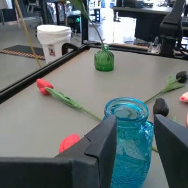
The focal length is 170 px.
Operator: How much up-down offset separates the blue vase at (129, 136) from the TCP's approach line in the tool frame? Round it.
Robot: Down 4 centimeters.
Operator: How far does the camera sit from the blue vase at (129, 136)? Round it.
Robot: Approximately 17 centimeters.
